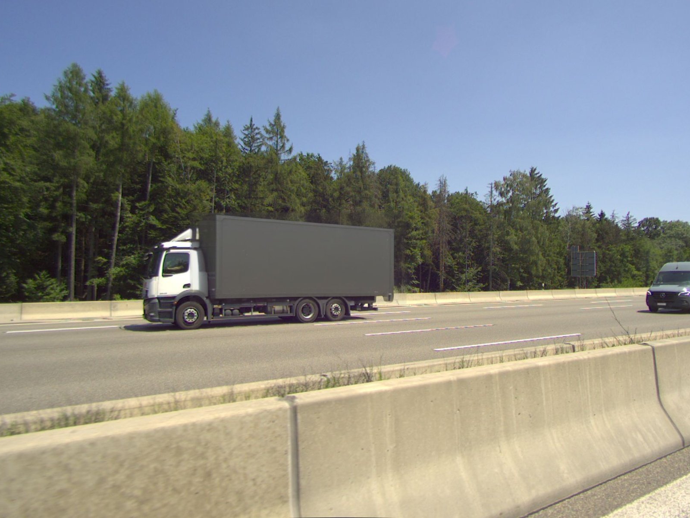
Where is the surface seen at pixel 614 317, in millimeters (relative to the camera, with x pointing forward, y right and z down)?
(17093, 10858, 2251)

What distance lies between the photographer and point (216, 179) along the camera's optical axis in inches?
2100

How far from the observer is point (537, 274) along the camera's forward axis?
76.4 metres

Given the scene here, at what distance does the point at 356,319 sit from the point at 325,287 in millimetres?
1906

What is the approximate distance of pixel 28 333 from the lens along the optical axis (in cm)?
1332

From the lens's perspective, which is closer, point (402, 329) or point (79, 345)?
point (79, 345)

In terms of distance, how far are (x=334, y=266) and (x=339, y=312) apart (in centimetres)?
190

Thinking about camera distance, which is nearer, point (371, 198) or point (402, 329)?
point (402, 329)

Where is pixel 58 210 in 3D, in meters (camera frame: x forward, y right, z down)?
(49.96, -33.65, -5.48)

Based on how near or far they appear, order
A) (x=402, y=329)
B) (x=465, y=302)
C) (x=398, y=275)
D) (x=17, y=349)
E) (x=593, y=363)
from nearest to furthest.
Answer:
(x=593, y=363) < (x=17, y=349) < (x=402, y=329) < (x=398, y=275) < (x=465, y=302)

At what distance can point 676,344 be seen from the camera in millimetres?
4106

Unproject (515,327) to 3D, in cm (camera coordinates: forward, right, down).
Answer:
(1409, 568, 218)

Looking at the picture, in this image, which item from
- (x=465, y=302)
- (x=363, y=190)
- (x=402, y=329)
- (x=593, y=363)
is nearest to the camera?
(x=593, y=363)

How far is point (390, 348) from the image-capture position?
389 inches

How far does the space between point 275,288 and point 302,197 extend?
41.9m

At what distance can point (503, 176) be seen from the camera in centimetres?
7065

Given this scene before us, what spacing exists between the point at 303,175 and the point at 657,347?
57634 mm

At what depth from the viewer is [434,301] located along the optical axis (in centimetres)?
3055

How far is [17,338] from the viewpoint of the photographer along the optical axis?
1212cm

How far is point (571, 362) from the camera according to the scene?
127 inches

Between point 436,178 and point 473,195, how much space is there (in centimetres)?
888

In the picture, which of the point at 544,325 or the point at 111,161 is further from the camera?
the point at 111,161

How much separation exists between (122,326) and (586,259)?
4453cm
